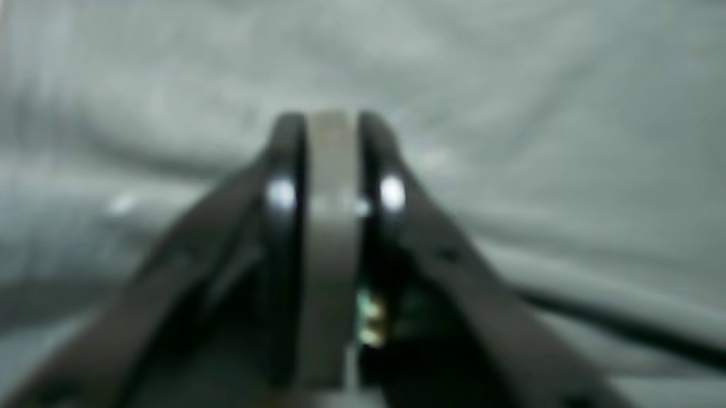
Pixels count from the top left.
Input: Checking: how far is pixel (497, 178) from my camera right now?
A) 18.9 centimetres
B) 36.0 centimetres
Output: A)
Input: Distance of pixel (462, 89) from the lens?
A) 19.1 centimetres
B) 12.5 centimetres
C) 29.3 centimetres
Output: A)
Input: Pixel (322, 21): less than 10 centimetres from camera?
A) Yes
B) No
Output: B)
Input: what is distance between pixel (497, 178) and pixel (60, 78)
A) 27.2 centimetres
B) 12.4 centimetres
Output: B)
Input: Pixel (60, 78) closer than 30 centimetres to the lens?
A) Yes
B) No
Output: A)
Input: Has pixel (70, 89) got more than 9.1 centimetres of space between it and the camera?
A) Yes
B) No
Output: A)
